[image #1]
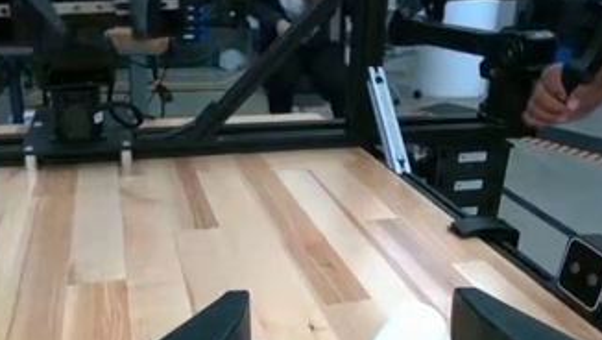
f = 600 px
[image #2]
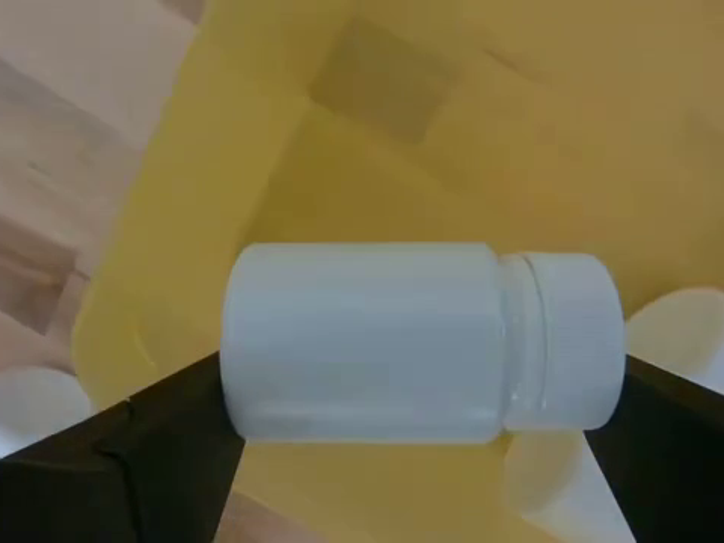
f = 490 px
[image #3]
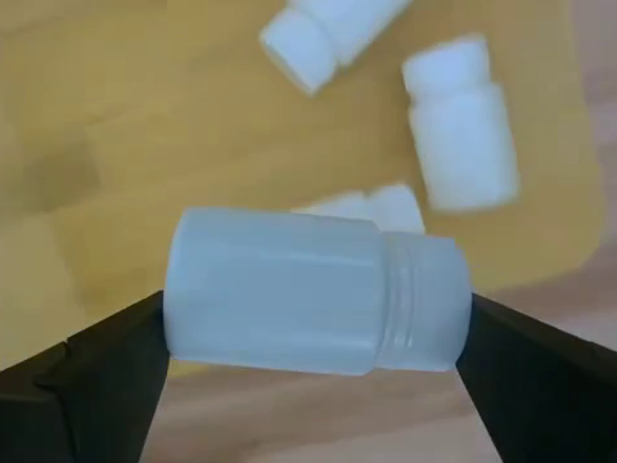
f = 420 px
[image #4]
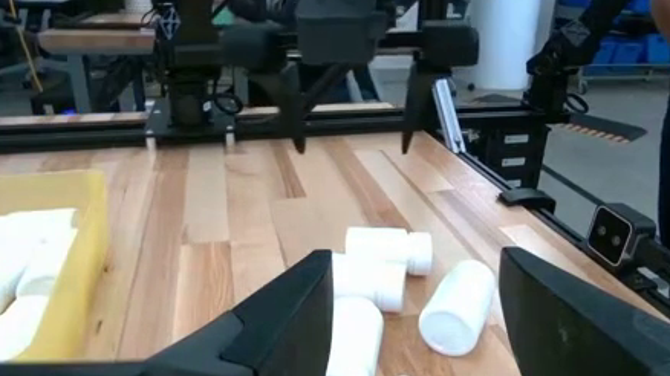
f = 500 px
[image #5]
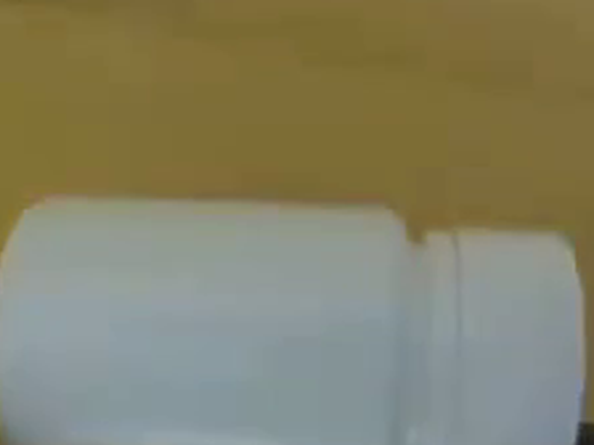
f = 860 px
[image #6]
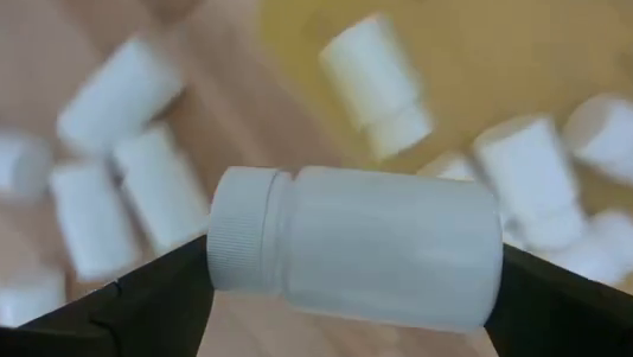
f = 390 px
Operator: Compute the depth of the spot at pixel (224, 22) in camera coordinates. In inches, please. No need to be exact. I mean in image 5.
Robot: Approximately 5 inches.
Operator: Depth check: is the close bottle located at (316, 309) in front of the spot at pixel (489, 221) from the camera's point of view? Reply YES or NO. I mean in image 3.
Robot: YES.
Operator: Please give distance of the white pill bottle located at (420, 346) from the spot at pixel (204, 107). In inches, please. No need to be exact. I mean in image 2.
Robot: roughly 5 inches
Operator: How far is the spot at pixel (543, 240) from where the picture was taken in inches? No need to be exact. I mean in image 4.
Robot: About 19 inches.
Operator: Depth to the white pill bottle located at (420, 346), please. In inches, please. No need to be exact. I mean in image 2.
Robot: It's 3 inches away.
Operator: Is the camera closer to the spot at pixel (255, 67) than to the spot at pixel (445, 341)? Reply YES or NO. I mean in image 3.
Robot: NO.
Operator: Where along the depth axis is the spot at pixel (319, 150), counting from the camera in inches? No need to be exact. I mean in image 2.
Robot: 6 inches, roughly.
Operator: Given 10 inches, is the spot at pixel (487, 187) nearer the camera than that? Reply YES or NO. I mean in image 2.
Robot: YES.
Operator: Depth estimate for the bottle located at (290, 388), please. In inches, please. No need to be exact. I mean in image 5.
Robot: Close to 3 inches.
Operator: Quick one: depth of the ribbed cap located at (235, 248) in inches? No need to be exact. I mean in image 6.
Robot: The camera is 4 inches from the ribbed cap located at (235, 248).
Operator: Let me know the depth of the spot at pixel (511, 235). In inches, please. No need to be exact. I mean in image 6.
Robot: 9 inches from the camera.
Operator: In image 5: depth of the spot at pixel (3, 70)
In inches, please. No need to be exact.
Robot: Around 5 inches.
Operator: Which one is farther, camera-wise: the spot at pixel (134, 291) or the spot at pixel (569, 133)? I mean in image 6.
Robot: The spot at pixel (569, 133), I'd say.
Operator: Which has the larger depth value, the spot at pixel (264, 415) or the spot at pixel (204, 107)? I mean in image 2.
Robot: The spot at pixel (204, 107) is the more distant one.
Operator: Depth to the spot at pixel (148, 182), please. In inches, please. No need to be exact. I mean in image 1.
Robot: It's roughly 27 inches from the lens.
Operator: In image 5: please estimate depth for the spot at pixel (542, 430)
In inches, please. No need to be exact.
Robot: Looks like 3 inches.
